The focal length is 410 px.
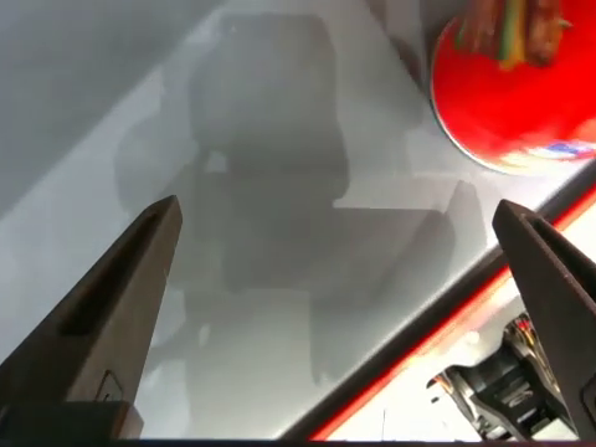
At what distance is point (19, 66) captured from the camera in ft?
0.566

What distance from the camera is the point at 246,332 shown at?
0.158m

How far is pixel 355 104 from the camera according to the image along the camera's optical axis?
0.156 metres

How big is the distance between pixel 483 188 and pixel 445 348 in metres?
0.062

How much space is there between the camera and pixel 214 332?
0.160 m

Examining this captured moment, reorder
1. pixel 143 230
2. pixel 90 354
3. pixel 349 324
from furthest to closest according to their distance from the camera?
1. pixel 349 324
2. pixel 143 230
3. pixel 90 354

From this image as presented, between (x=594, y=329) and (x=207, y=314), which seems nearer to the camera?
(x=594, y=329)

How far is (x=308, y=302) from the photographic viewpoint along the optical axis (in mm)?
155

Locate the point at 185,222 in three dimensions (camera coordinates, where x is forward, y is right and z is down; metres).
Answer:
(0.162, -0.044, 0.000)

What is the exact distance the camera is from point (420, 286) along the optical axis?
0.491 feet

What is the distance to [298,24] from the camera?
0.159 meters

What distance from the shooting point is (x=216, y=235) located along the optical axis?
0.528 feet

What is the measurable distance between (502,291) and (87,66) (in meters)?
0.186

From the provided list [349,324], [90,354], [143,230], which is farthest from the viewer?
[349,324]

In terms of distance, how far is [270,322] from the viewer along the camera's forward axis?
0.514 ft

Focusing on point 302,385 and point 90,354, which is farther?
point 302,385

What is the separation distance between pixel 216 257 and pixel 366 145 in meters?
0.072

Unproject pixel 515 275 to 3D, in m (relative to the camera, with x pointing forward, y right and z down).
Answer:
(0.114, 0.062, 0.015)

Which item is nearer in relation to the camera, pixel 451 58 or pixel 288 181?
pixel 451 58

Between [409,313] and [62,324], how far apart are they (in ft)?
0.367

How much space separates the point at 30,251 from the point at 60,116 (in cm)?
5.7

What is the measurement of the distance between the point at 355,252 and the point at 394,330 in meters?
0.032

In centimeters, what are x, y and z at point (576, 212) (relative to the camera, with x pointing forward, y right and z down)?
(14.3, 10.0, -0.4)
